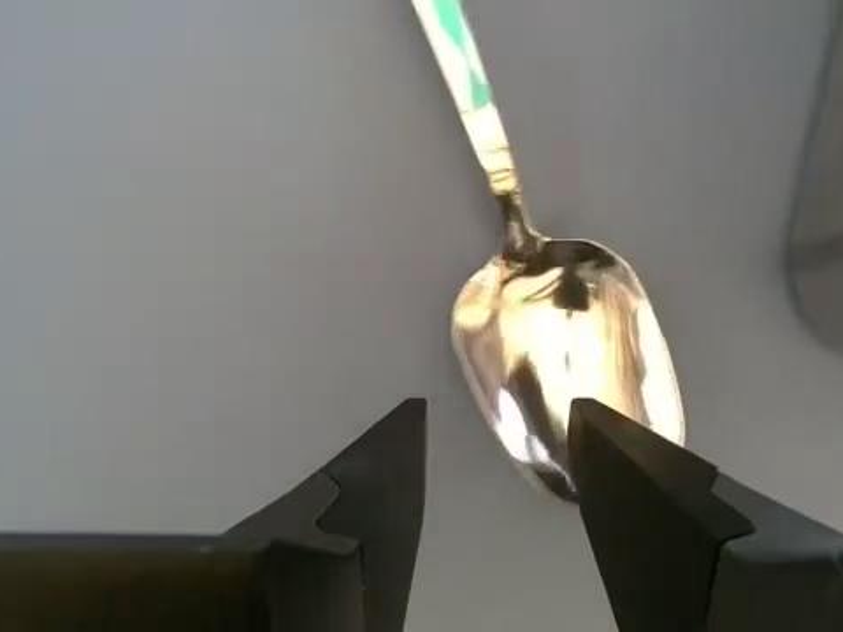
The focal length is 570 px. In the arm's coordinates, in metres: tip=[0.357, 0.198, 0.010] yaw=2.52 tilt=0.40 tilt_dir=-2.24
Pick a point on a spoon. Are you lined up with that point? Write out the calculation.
Spoon: at (557, 339)
Spot straight below the gripper: (494, 418)
Gap right in the picture: about 0.013 m
Gap up in the picture: about 0.015 m
Picture right, in the arm's axes = (cos(yaw), sin(yaw)) = (cos(2.52), sin(2.52)) = (-0.813, 0.582)
Picture up, in the arm's axes = (-sin(yaw), cos(yaw)) = (-0.582, -0.813)
Move = gap right * picture right + gap up * picture up = 0.013 * (-0.813, 0.582) + 0.015 * (-0.582, -0.813) = (-0.019, -0.005) m
Target = tip + move = (0.357, 0.198) + (-0.019, -0.005) = (0.338, 0.193) m
Distance to move = sqrt((-0.019)^2 + (-0.005)^2) = 0.01965 m
Lined up (within 0.02 m)? 0.01965 < 0.02, so yes
